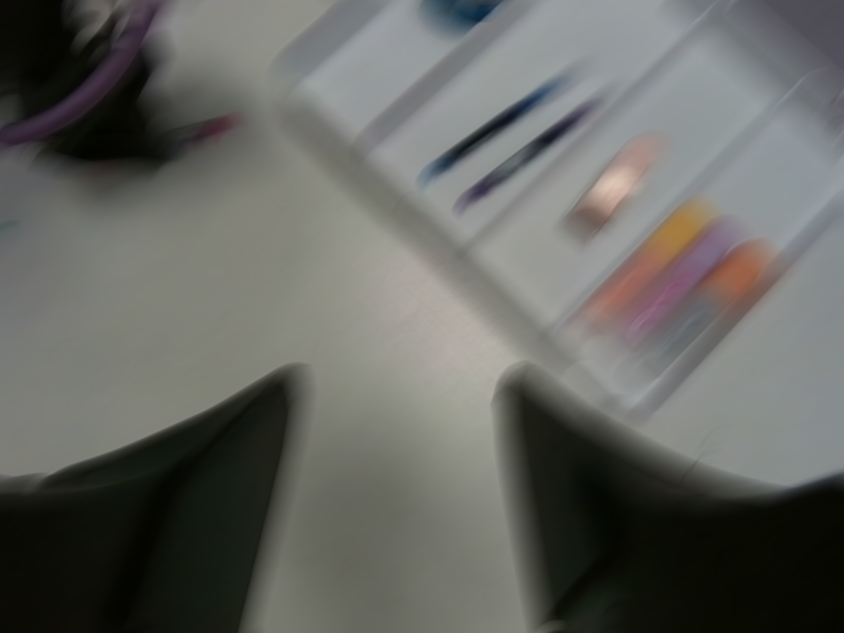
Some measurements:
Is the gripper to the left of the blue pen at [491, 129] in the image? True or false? True.
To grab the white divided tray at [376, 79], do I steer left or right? Left.
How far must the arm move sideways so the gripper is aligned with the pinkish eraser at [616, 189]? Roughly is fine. Right 133mm.
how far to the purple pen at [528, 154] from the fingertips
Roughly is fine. Approximately 270mm.
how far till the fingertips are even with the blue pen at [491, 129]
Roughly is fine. Approximately 263mm.
